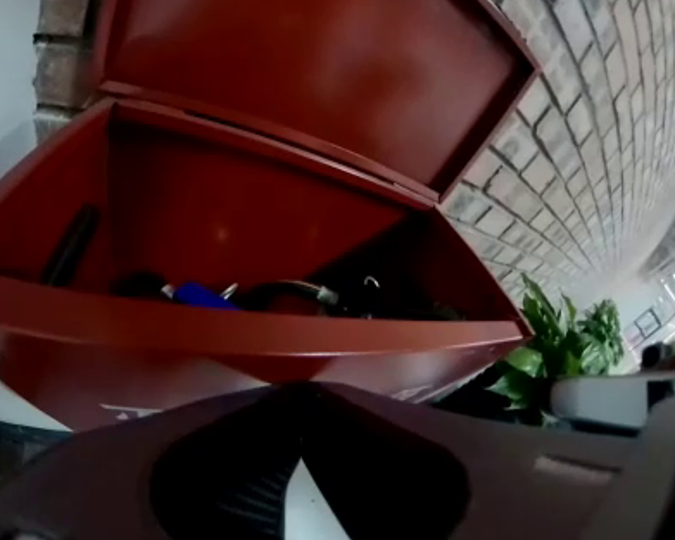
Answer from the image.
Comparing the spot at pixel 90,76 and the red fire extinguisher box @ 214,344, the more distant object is the spot at pixel 90,76.
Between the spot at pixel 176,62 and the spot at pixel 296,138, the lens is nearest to the spot at pixel 176,62.
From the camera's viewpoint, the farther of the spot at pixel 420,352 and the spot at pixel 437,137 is the spot at pixel 437,137.
